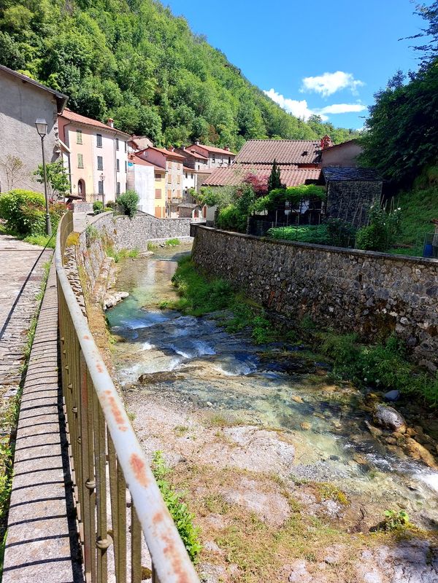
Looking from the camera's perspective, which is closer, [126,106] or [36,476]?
[36,476]

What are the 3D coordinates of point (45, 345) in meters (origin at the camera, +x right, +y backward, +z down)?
(-2.41, -5.39, 0.75)

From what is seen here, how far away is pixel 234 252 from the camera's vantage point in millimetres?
20375

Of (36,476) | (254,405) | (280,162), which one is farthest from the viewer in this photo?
(280,162)

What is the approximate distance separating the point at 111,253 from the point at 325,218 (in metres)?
16.6

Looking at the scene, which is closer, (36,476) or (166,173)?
(36,476)

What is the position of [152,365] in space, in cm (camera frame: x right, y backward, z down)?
(-194, -1138, 217)

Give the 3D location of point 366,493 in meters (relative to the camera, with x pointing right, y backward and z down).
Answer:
(2.44, -6.43, 3.36)

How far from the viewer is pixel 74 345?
2.81 meters

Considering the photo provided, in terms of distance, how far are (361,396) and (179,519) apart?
671 centimetres

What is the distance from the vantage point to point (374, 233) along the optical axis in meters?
12.9

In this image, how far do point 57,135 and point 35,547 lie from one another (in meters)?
28.5

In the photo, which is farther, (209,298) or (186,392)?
(209,298)

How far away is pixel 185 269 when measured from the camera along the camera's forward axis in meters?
26.5

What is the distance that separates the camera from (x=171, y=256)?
36875 mm

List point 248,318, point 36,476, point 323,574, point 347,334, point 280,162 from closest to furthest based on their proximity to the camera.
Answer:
point 36,476, point 323,574, point 347,334, point 248,318, point 280,162

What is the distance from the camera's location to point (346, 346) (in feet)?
39.3

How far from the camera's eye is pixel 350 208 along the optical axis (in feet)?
64.5

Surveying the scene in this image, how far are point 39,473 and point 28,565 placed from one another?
0.84m

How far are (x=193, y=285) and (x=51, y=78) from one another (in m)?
46.9

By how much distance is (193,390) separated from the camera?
31.3ft

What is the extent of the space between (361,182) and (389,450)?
50.0 ft

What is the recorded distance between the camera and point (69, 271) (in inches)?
401
